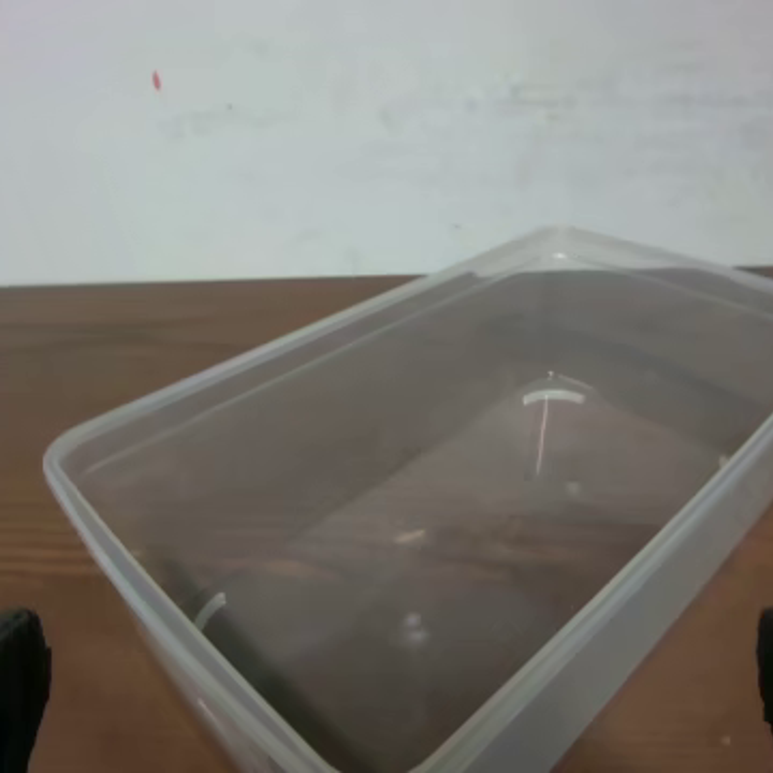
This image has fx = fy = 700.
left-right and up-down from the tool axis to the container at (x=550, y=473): right 68 mm and down 137 mm
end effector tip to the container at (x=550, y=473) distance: 294 mm
